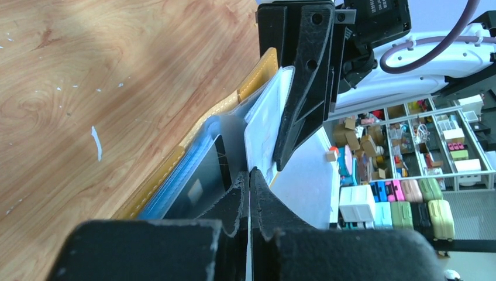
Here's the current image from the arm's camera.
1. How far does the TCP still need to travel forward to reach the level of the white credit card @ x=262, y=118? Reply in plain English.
Measured along the approach axis, the fingertips are short of the white credit card @ x=262, y=118 by 1.8 cm.
